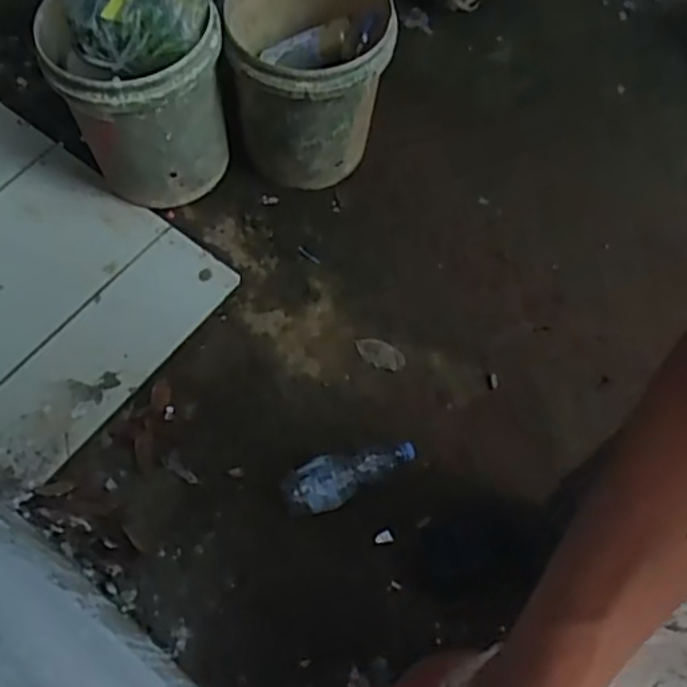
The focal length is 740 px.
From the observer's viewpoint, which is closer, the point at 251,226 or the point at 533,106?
the point at 251,226

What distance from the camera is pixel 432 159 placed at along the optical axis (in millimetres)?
1734

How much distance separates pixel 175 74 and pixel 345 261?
1.735 feet

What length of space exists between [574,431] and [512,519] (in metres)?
0.204

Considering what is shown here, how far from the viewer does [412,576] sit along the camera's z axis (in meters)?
1.311

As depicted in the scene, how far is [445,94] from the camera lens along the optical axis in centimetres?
191.1

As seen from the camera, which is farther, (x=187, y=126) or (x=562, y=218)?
(x=562, y=218)

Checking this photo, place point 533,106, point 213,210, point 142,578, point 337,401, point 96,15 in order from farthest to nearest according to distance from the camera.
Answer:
point 533,106 > point 213,210 > point 337,401 > point 142,578 > point 96,15

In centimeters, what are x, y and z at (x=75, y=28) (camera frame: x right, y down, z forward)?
(-44.1, -51.8, 116.2)

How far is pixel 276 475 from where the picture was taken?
4.430 feet

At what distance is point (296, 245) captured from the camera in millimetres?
1579

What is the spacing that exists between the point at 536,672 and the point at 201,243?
1324 millimetres

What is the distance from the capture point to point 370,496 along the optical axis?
1.363 meters

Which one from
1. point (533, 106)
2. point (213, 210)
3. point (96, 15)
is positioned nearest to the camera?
point (96, 15)

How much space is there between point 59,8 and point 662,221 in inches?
52.52

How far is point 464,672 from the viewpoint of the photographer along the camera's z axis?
2.917ft

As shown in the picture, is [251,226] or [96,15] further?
[251,226]

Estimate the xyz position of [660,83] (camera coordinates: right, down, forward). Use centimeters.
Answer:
(81.7, -67.4, 191.7)

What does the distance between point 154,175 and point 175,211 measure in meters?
0.122

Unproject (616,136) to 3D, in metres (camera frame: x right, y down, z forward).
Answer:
(0.675, -0.515, 1.847)

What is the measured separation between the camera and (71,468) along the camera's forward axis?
1314 millimetres

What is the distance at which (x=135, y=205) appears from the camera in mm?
1567

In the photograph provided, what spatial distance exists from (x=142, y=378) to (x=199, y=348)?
0.123 meters
